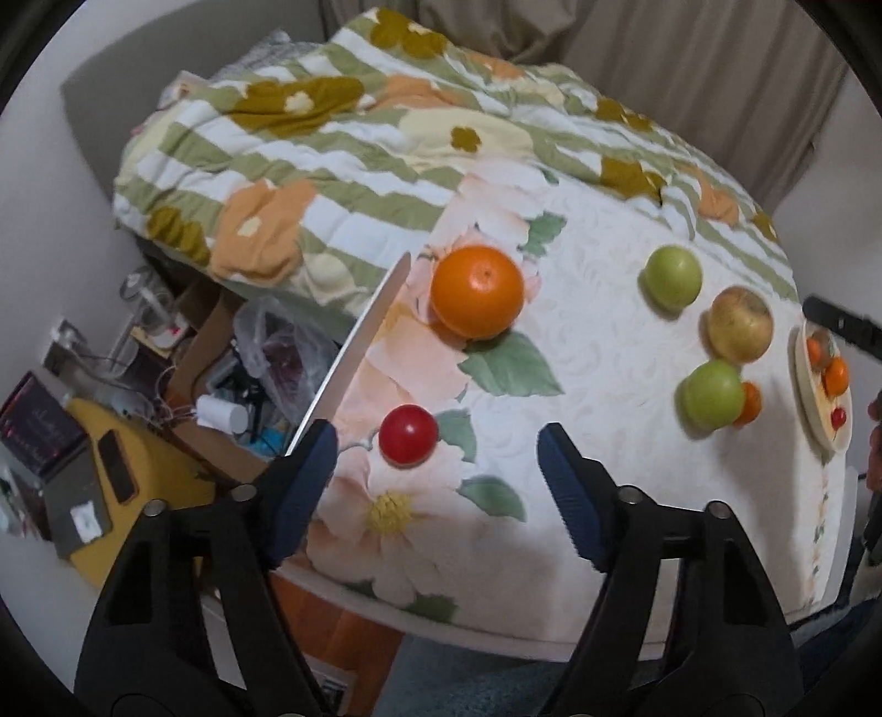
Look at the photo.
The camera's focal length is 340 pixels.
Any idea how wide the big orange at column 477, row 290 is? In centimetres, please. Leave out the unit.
6

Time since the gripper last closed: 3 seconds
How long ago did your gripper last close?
3 seconds ago.

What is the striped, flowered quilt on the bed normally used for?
It is used to keep a person warm while sleeping.

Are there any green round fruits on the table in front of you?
Yes, there are.

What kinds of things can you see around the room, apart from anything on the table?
A bed, a quilt, curtains, a cardboard box and a plastic bag.

